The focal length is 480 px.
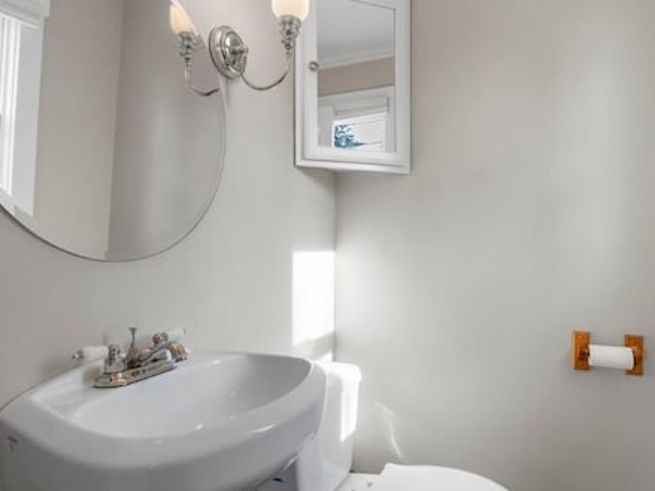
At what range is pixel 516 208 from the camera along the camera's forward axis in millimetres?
1704

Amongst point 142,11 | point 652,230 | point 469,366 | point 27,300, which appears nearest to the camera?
point 27,300

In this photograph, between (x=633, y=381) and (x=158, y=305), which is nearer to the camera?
(x=158, y=305)

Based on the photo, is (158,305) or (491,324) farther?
(491,324)

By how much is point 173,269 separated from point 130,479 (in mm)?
648

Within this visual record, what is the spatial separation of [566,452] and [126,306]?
1526 mm

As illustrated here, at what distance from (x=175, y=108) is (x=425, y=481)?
1330 millimetres

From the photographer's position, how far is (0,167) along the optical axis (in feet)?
2.97

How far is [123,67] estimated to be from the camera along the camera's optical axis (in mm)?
1157

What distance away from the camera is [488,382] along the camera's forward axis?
5.76 feet

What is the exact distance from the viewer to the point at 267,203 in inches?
63.5

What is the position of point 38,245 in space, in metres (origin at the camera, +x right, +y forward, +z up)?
(-0.54, 0.96, 0.00)

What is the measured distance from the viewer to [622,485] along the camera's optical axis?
1.55 meters

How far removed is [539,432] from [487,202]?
864 millimetres

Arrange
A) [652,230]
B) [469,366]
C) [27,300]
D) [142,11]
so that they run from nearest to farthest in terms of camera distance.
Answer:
1. [27,300]
2. [142,11]
3. [652,230]
4. [469,366]

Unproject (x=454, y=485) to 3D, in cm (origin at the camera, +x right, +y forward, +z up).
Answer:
(40, 146, -75)

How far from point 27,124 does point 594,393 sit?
70.3 inches

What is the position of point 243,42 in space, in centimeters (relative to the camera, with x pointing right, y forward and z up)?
(-25, 150, 62)

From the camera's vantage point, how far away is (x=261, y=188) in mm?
1584

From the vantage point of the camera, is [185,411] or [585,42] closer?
[185,411]

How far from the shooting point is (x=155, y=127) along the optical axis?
124 centimetres

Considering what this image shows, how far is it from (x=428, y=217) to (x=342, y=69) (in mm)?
647

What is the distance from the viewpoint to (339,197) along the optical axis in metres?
2.01
